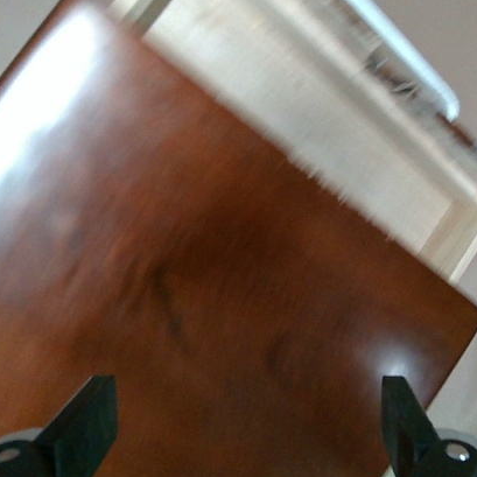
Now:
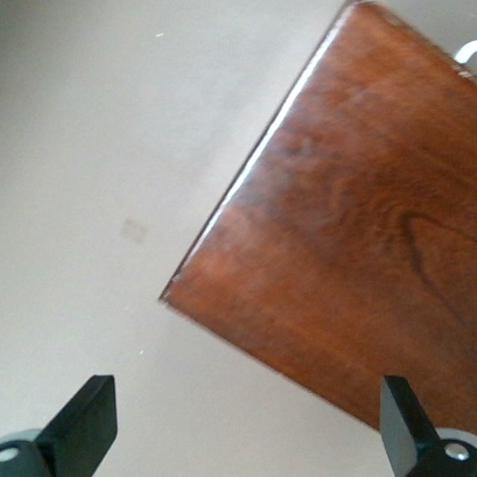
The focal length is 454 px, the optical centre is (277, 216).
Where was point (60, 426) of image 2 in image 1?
on the gripper
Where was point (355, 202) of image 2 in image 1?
[90, 253]
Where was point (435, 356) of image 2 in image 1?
[204, 442]
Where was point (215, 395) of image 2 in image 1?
out of view
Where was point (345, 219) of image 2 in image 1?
[78, 276]
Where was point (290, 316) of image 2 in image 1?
out of view
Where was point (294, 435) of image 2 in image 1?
out of view
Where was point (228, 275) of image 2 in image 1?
out of view
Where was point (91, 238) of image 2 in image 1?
out of view
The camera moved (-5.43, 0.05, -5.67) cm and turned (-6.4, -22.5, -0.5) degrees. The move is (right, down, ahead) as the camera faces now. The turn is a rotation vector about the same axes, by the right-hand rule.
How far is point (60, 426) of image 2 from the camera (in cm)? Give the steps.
Match in image 1: it moves with the camera, so can't triangulate
Depth by eye: about 11.8 cm
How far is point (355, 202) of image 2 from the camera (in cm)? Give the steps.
Match in image 1: (90, 253)
Lens distortion: small
Corrected for the turn = (90, 253) rotated by (6.4, 22.5, 0.5) degrees = (278, 200)
Parallax in x = 278 - 355 = -77 px
Pixels from centre = 278 - 277 = 1 px
Depth = (focal length * move right - pixels from centre * move ahead) / parallax = (454 * (-5.43) - 1 * (-5.67)) / (-77) = (-2465.22 - (-5.67)) / (-77) = -2459.55 / (-77) = 31.9 cm
